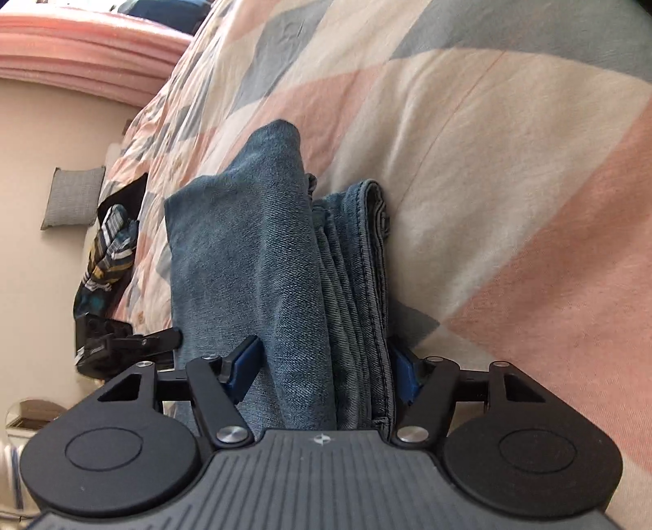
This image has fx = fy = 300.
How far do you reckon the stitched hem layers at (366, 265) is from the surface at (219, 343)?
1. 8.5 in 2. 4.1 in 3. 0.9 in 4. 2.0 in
2
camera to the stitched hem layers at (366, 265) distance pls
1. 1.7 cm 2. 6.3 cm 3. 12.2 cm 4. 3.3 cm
3
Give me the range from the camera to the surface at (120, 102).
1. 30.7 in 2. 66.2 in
2
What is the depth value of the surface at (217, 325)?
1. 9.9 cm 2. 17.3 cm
2
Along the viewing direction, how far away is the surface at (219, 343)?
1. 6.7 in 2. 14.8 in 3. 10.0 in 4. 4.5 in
1
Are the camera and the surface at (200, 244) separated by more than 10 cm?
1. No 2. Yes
2
